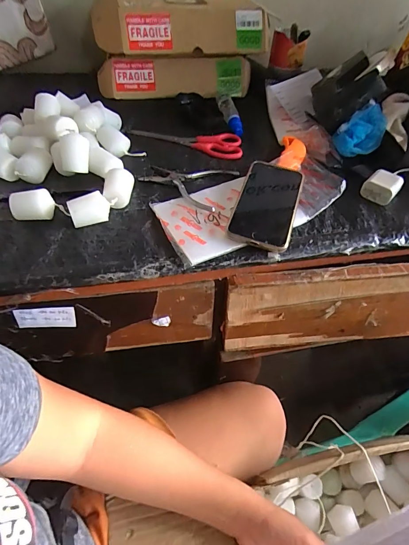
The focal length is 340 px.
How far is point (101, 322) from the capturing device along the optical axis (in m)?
0.442

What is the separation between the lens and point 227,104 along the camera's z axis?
62.6 cm

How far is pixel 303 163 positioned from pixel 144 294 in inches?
12.61

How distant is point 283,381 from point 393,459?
272 millimetres

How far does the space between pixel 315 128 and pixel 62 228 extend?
434mm

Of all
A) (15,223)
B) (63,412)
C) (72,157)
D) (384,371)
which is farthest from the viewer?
(384,371)

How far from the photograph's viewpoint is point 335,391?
0.758 m

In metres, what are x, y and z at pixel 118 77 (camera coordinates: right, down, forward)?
(-0.157, -0.356, 0.624)

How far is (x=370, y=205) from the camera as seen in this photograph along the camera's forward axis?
496 mm

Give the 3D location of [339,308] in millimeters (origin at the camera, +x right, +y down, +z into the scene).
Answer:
(189, 50, 477)

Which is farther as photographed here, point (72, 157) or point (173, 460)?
point (72, 157)

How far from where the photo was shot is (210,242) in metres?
0.420

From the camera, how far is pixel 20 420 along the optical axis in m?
0.263

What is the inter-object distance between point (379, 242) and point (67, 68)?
2.316ft

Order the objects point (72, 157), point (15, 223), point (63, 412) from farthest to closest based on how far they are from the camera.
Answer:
1. point (72, 157)
2. point (15, 223)
3. point (63, 412)

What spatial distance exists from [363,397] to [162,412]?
47.0cm

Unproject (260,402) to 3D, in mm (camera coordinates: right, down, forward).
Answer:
(86, 199, 522)

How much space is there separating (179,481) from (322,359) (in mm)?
503

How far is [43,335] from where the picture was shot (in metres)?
0.439

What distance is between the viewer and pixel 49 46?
0.661 meters

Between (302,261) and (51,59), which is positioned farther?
(51,59)

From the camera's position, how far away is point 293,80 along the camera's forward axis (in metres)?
0.681

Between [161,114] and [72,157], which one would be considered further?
[161,114]
